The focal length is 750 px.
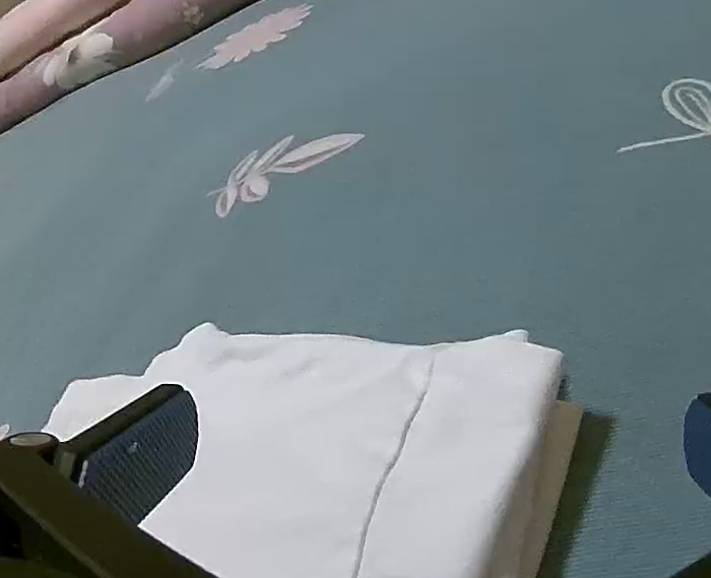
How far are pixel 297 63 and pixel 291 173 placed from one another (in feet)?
0.752

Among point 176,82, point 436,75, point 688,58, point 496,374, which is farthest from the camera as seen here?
point 176,82

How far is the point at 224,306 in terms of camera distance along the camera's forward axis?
0.375 m

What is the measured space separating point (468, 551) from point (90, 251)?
0.444 m

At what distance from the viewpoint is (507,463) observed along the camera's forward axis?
17.7 centimetres

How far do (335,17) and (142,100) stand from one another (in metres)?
0.275

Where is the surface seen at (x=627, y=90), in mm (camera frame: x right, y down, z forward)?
(130, -95, 339)

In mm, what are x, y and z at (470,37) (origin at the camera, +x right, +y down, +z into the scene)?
(77, -172, 494)

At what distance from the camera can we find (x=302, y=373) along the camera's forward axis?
0.872 feet

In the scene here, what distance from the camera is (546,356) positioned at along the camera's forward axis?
0.197m

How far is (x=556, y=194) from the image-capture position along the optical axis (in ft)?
1.002

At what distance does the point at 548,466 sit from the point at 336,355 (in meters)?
0.091

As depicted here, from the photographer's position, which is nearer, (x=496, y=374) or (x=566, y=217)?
(x=496, y=374)

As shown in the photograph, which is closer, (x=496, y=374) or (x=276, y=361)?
(x=496, y=374)

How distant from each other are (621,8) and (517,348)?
30.1 centimetres

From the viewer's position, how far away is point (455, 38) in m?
0.504

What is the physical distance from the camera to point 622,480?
0.189m

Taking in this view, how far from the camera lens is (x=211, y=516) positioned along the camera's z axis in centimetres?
23.3

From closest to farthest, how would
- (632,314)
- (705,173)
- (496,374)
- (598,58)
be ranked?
(496,374) → (632,314) → (705,173) → (598,58)

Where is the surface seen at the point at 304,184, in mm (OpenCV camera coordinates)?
(-30, -60, 438)

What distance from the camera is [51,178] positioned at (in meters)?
0.800

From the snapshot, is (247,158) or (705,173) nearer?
(705,173)

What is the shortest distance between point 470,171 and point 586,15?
0.156 m
